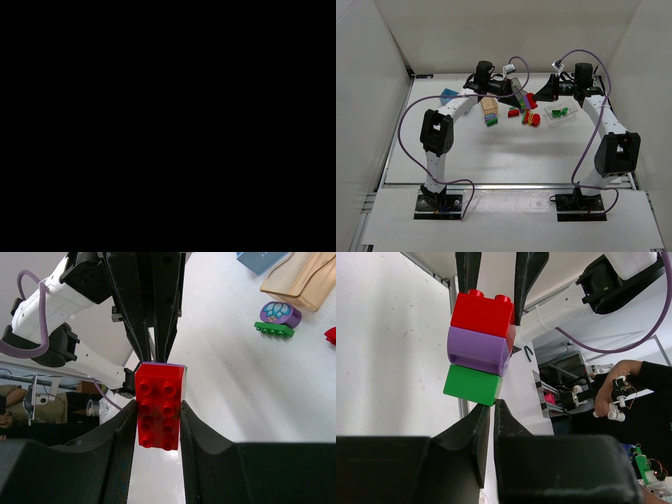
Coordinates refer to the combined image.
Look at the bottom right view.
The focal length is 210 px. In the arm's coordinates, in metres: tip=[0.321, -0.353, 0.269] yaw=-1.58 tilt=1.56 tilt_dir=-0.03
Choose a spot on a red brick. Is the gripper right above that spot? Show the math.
Red brick: at (482, 314)
Where the gripper would land: (338, 462)
Offset right in the picture ≈ -0.053 m (measured parallel to the ground, though from here the point appears right of the landing spot)
Offset up in the picture ≈ 0.016 m
Picture right, in the arm's axes = (cos(yaw), sin(yaw)) = (cos(-1.58), sin(-1.58)) = (-0.009, -1.000)
Picture up, in the arm's axes = (-sin(yaw), cos(yaw)) = (1.000, -0.009)
Move = offset right × picture right + offset up × picture up = -0.053 × (-0.009, -1.000) + 0.016 × (1.000, -0.009) = (0.016, 0.053) m
Target = tip + move = (0.321, -0.353) + (0.016, 0.053) = (0.337, -0.300) m
Length of the move = √(0.016² + 0.053²) = 0.055 m
Lined up (within 0.02 m)? 0.055 ≥ 0.02, so no
